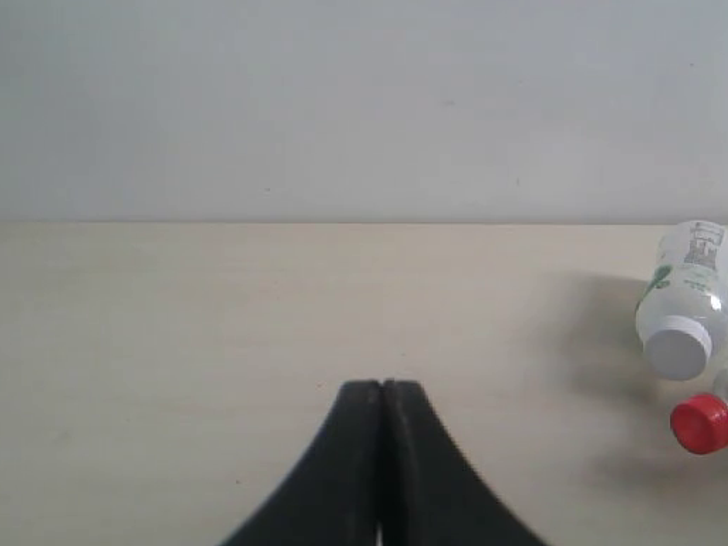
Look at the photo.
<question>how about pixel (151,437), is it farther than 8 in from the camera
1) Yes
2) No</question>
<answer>1)</answer>
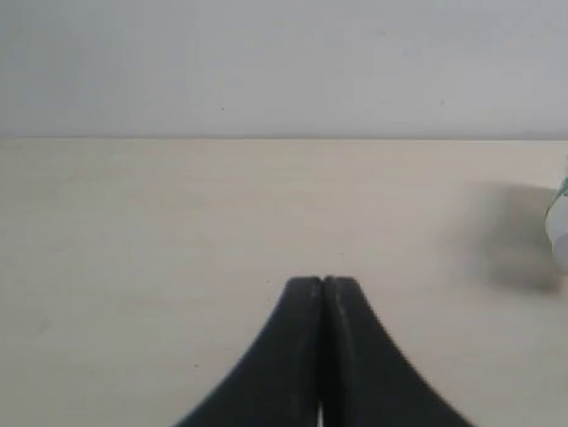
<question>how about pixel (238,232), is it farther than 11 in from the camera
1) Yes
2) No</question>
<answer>1)</answer>
